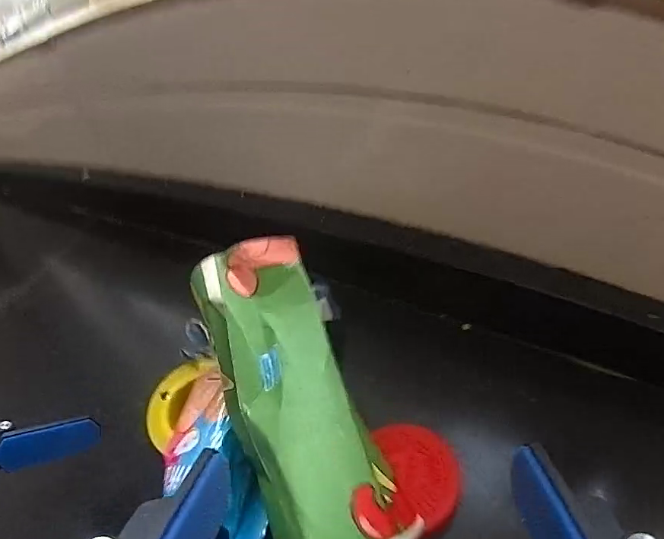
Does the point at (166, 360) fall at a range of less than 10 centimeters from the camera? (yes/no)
No.
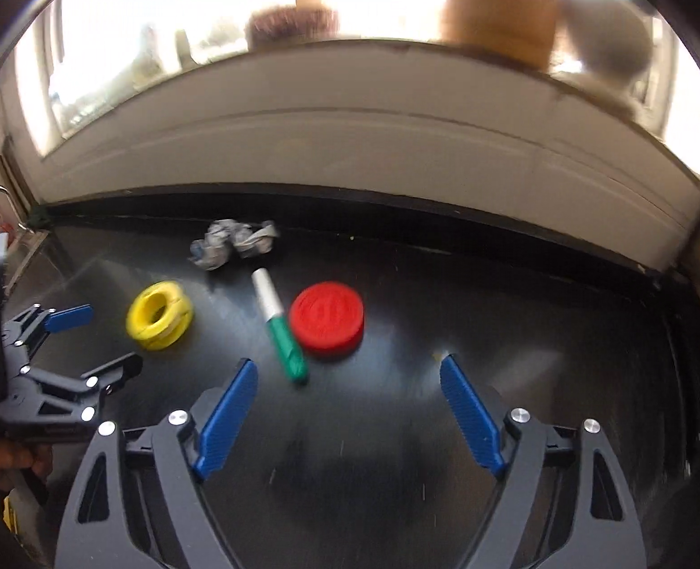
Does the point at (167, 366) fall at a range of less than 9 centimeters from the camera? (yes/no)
No.
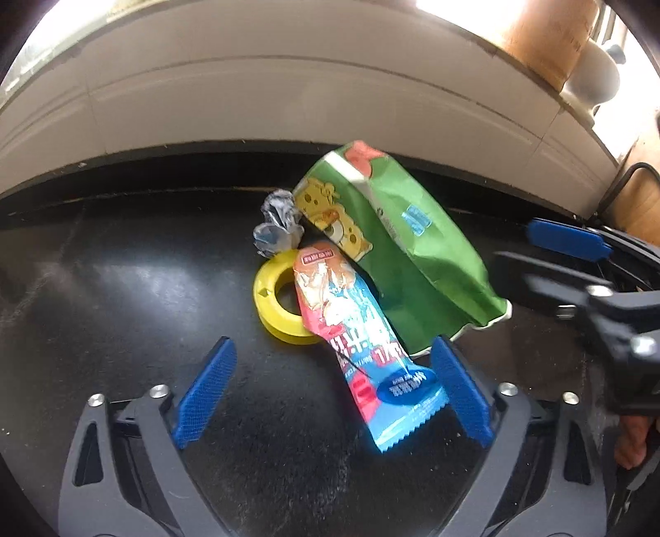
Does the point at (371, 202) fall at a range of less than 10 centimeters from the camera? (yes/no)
No.
